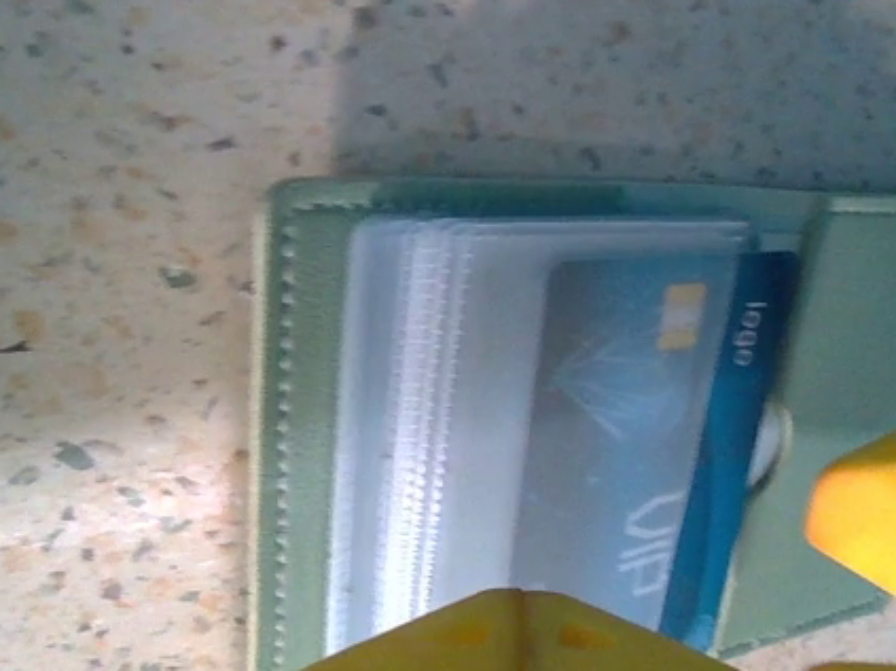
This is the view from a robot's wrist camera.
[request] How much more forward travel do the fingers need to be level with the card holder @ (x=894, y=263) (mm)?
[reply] ~88 mm
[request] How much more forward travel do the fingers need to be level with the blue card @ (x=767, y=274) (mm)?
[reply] ~69 mm
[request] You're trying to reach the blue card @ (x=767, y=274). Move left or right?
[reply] Right
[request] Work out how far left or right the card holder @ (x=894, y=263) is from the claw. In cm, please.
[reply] 7.5 cm to the right
